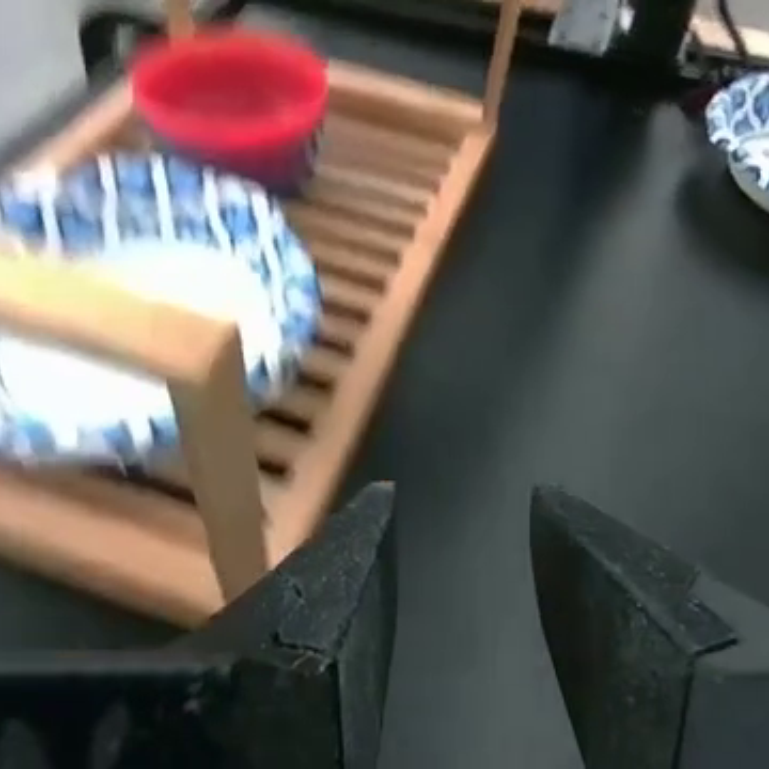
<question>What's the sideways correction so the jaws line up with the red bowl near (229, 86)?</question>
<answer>Left by 12.8 cm</answer>
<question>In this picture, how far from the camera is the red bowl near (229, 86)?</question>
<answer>About 46.1 cm</answer>
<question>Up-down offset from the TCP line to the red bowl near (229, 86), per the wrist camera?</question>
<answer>Up by 9.0 cm</answer>
